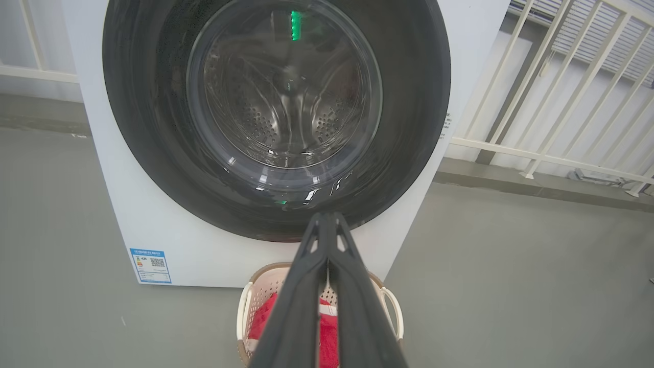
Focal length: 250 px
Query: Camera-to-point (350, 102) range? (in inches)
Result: 17.1 in.
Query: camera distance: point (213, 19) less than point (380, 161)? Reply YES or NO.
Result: YES.
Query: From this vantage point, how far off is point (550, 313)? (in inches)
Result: 33.4 in.
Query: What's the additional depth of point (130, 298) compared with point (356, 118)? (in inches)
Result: 3.0 in.
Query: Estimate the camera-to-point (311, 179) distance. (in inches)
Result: 19.5 in.
